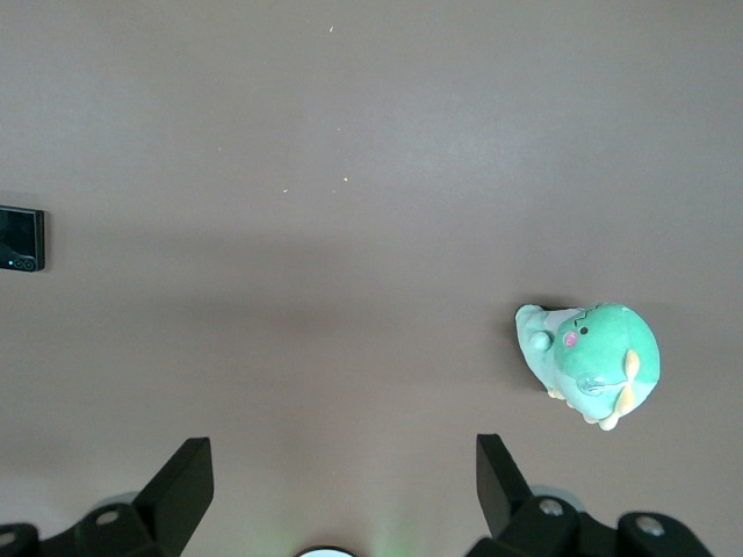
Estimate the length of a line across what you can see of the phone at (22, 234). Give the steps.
True span: about 8.5 cm
Opposite edges: (22, 208), (22, 270)
Span in the image = 270 - 208 = 62 px
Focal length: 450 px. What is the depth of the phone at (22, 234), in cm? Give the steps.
Distance from the camera = focal length * true span / span in the image = 450 * 8.5 / 62 = 61.7 cm
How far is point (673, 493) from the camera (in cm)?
67.2
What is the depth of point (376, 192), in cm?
58.8
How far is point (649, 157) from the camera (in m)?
0.57
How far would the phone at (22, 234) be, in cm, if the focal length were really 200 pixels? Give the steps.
Distance from the camera = focal length * true span / span in the image = 200 * 8.5 / 62 = 27.4 cm
